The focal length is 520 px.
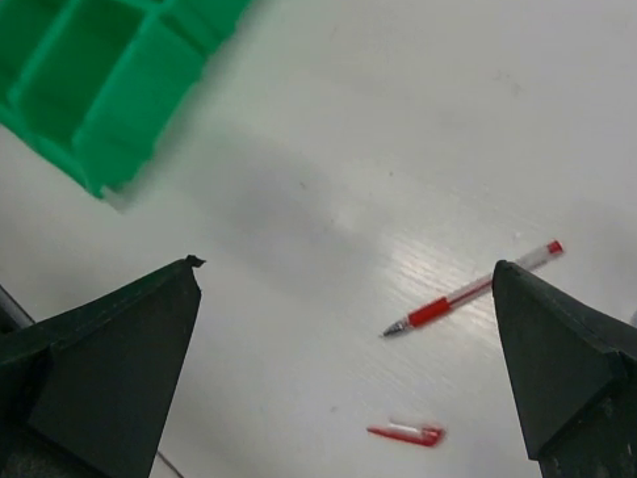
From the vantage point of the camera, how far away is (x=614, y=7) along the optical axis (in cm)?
35.8

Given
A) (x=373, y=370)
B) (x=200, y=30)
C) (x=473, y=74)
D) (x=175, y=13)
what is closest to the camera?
(x=373, y=370)

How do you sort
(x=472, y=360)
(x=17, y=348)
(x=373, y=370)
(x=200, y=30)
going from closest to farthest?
(x=17, y=348), (x=472, y=360), (x=373, y=370), (x=200, y=30)

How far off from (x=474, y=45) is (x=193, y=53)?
26.9cm

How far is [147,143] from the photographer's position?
513mm

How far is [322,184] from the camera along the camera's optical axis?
0.426m

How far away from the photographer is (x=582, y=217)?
0.331 meters

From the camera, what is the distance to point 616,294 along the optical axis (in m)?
0.311

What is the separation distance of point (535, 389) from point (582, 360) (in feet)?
0.093

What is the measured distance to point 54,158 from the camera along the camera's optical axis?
0.528 meters

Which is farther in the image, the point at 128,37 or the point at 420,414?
the point at 128,37

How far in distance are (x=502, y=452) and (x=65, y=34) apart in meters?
0.523

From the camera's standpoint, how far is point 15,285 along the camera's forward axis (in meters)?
0.553

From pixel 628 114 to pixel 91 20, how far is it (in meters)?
0.495

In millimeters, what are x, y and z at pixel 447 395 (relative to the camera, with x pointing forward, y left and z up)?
(340, -85, -103)

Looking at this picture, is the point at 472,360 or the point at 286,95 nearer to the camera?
the point at 472,360

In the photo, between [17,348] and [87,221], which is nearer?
[17,348]

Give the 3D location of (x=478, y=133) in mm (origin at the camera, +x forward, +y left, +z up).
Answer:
(379, -122, 80)

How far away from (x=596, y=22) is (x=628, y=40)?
2.8 centimetres

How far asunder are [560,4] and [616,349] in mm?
386

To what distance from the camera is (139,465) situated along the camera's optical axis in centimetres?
12.0

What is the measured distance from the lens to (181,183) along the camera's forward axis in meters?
0.493

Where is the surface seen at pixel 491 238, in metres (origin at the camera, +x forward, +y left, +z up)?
(0.354, -0.122, 0.000)
